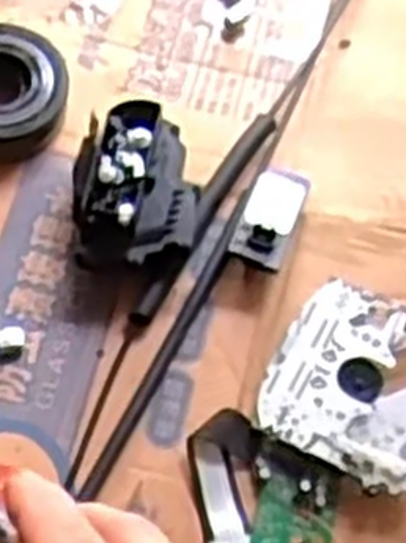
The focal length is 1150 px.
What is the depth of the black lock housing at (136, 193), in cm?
80.4
